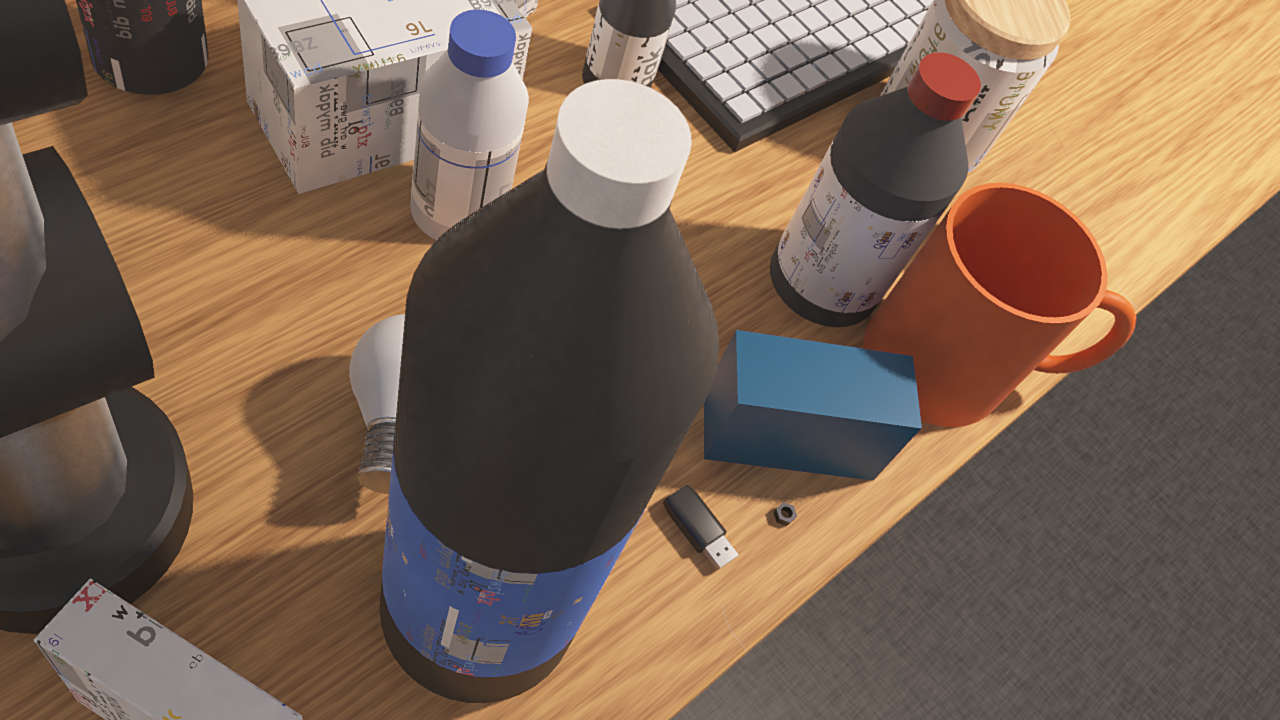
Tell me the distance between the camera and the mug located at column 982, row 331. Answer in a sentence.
The camera sees the mug located at column 982, row 331 at a depth of 544 mm.
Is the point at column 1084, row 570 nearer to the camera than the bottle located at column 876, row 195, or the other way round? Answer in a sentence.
When the bottle located at column 876, row 195 and the point at column 1084, row 570 are compared by distance to the camera, the closer is the bottle located at column 876, row 195.
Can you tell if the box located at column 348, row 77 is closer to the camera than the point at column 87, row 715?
no
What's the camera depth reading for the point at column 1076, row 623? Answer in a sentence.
The range from the camera to the point at column 1076, row 623 is 1649 mm.
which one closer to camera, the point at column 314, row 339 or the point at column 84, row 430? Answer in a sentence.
The point at column 314, row 339 and the point at column 84, row 430 differ in depth, and the closer of them is the point at column 84, row 430.
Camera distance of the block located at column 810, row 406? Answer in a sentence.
The distance between the lens and the block located at column 810, row 406 is 531 mm.
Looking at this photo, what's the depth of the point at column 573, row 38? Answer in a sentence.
Along the camera's viewing axis, the point at column 573, row 38 is 707 mm out.
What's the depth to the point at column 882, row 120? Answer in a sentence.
The distance between the lens and the point at column 882, row 120 is 536 mm.
